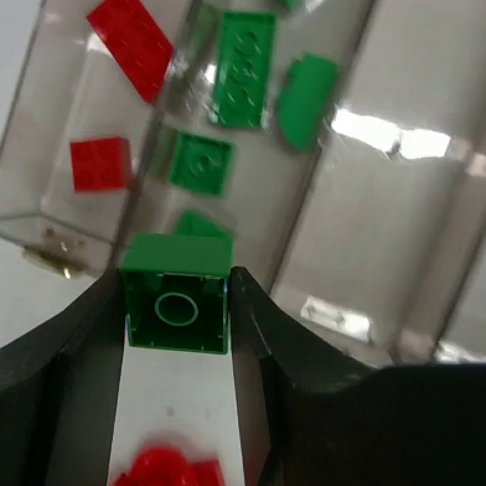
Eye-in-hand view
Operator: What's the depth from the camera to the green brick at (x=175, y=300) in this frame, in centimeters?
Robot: approximately 14.3 cm
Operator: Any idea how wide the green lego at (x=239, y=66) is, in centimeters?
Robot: approximately 3.1 cm
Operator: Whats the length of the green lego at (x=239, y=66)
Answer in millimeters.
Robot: approximately 66 mm
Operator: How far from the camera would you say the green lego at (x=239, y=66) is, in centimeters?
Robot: approximately 27.8 cm
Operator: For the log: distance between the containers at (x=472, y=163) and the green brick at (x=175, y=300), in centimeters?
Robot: approximately 20.9 cm
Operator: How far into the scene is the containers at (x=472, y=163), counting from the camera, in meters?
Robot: approximately 0.268 m
